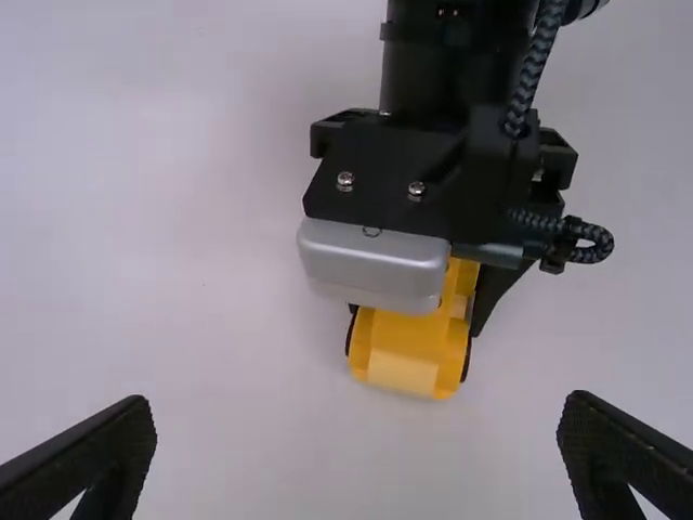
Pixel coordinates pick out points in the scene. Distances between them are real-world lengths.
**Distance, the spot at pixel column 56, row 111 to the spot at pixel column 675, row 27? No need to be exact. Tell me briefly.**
~17in

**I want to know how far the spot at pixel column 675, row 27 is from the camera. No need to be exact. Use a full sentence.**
The camera is 10in from the spot at pixel column 675, row 27.

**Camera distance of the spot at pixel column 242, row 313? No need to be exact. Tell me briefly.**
I'd estimate 10in.

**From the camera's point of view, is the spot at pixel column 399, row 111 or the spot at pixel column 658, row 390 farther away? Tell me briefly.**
The spot at pixel column 658, row 390, I'd say.

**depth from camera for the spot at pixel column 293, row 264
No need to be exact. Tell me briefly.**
10in.

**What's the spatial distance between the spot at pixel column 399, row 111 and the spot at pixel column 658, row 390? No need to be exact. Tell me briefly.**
Estimated: 7in.

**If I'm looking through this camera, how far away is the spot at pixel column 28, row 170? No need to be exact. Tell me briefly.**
It's roughly 12in from the lens.

